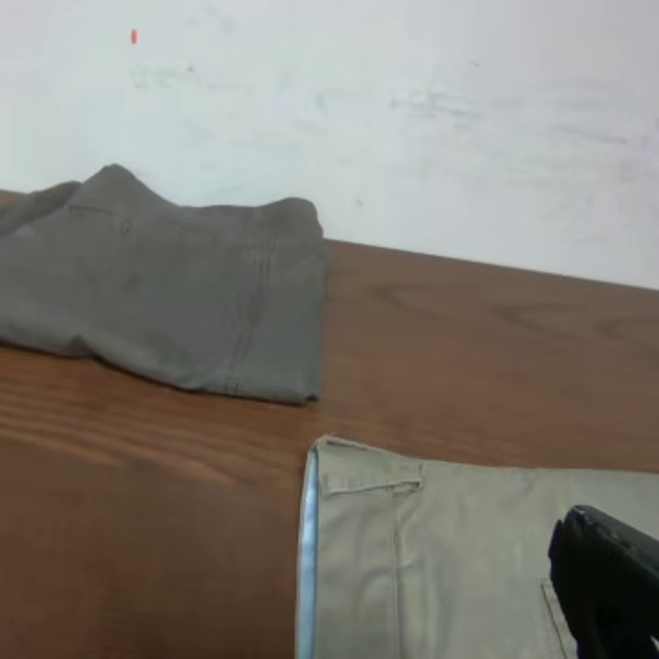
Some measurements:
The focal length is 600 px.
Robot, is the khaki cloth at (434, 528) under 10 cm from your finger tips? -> no
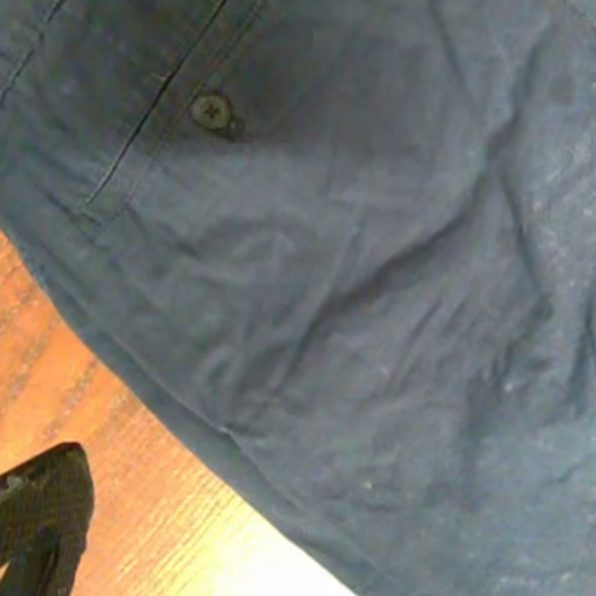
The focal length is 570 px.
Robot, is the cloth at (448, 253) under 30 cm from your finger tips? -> yes
